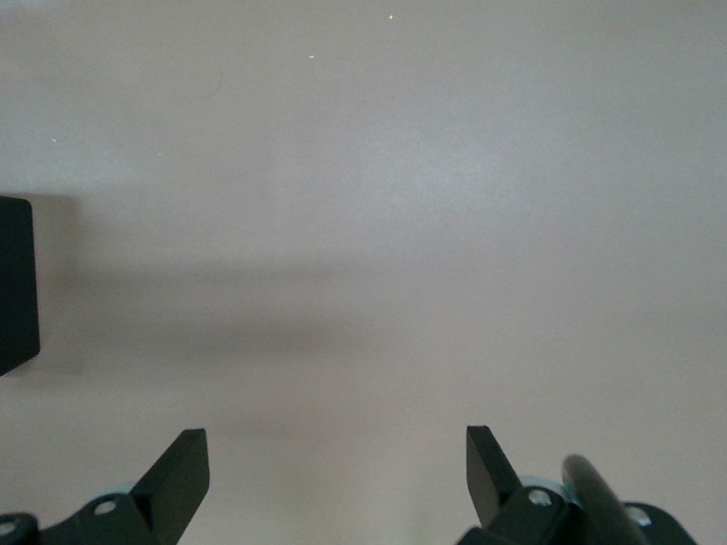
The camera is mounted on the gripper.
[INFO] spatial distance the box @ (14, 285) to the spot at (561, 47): 0.777 m.
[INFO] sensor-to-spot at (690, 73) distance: 0.575 m.
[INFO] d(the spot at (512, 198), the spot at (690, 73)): 0.280 m.
